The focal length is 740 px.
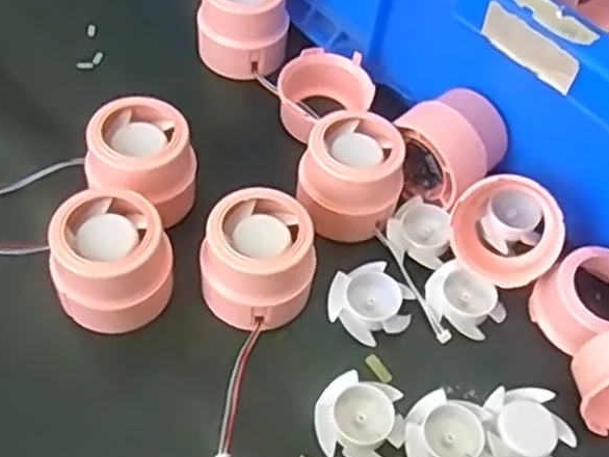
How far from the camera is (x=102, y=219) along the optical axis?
336mm

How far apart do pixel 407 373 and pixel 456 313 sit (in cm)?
3.9

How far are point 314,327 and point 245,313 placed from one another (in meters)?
0.036

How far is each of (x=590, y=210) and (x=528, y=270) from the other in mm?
60

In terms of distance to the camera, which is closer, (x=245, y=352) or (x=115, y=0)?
(x=245, y=352)

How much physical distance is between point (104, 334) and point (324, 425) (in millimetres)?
110

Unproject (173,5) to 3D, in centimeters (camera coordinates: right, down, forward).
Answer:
(-8.5, -14.5, 48.4)

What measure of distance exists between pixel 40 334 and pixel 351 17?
249 millimetres

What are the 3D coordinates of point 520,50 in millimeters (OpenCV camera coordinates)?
(95, -79, 328)

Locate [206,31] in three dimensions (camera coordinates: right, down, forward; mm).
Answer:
(-58, -116, 437)

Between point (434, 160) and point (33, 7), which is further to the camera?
point (33, 7)

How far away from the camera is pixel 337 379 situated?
13.12 inches

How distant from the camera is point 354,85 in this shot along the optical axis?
0.425m

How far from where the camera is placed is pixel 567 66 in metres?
0.312

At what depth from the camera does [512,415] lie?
1.082ft

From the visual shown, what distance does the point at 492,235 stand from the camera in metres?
0.382

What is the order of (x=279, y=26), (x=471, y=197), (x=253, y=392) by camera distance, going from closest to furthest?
(x=253, y=392) → (x=471, y=197) → (x=279, y=26)

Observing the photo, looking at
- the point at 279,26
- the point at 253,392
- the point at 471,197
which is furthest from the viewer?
the point at 279,26

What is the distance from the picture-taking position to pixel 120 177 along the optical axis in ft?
1.123

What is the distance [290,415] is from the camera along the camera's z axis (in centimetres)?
32.7

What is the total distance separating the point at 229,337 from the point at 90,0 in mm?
257

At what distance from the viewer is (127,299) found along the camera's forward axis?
326 millimetres

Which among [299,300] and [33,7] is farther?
[33,7]
